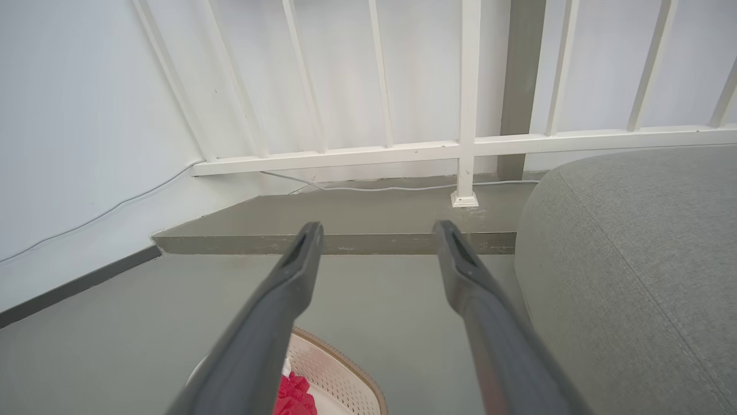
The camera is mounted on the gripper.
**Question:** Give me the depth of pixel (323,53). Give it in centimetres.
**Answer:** 90.8

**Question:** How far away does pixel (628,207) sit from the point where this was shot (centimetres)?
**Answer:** 31.1

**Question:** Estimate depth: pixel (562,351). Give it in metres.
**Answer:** 0.335

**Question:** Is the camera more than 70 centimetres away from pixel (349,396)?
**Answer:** no

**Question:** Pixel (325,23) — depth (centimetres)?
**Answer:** 86.0

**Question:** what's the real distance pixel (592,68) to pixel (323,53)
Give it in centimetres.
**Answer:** 77.8

